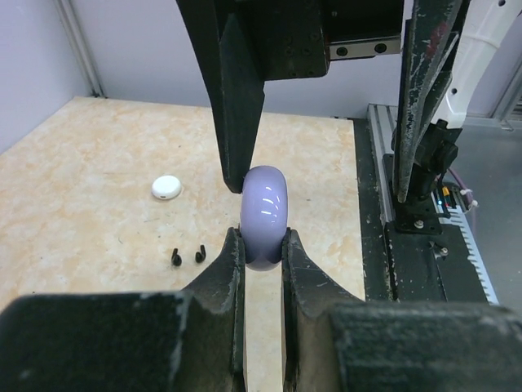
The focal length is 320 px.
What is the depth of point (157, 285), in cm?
42.5
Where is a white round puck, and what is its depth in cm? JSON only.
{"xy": [167, 185], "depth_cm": 54.4}
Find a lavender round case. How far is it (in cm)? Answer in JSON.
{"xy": [263, 216], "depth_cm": 13.0}
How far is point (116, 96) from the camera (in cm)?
88.3
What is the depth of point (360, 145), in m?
0.675
